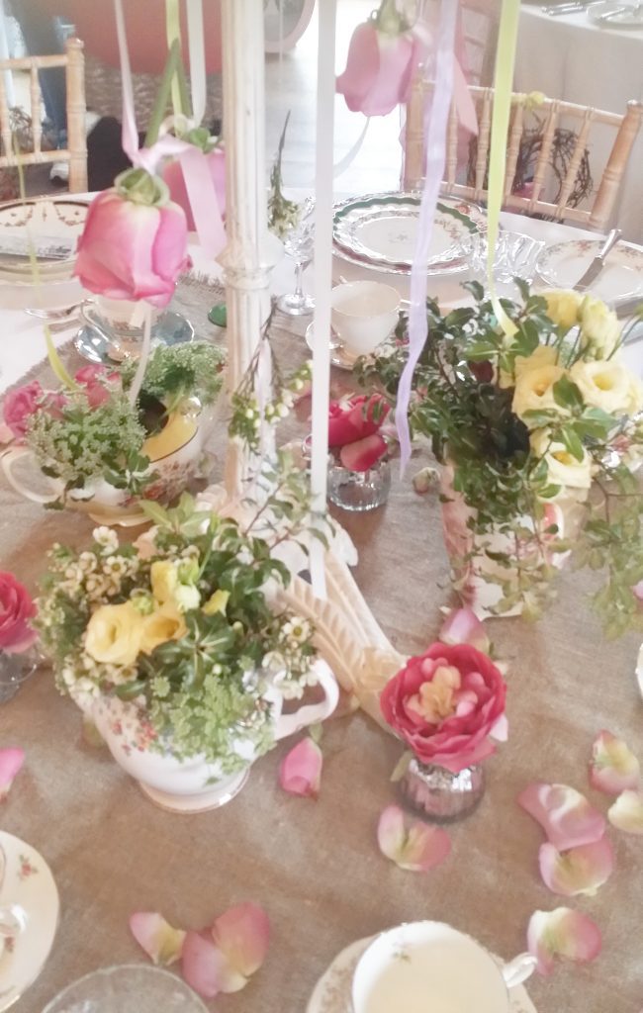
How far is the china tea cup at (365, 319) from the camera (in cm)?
101.5
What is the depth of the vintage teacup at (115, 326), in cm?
106.8
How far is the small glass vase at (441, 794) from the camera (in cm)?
64.6
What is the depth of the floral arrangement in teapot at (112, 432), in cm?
84.3
